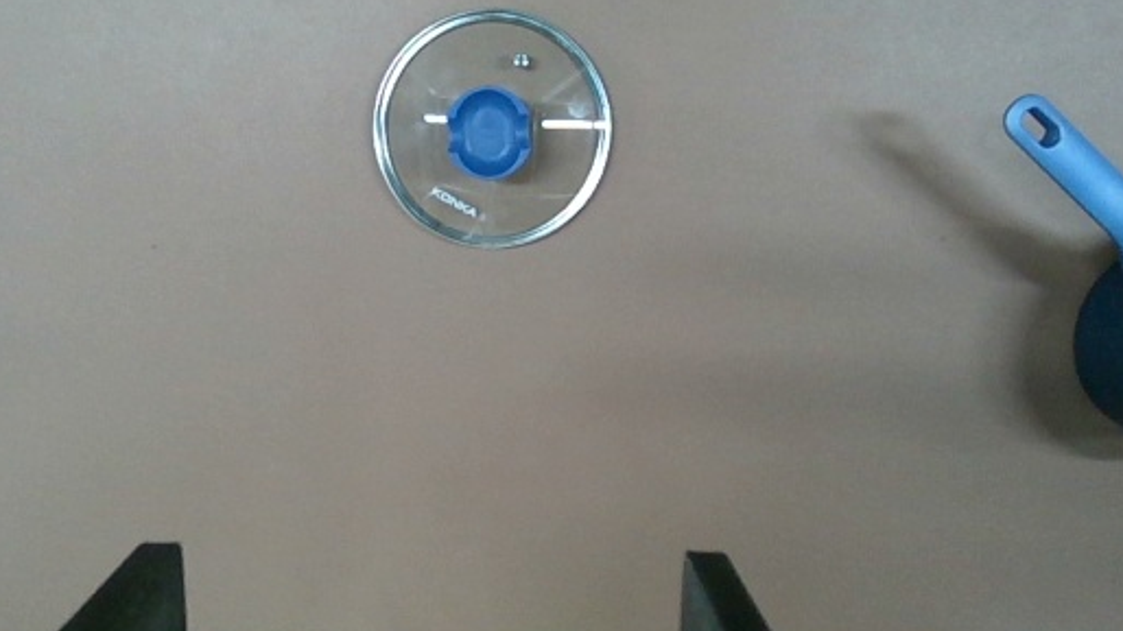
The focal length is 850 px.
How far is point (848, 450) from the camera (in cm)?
65.9
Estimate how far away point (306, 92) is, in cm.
62.2
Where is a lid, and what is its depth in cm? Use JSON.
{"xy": [492, 112], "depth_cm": 56.8}
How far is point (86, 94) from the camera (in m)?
0.63
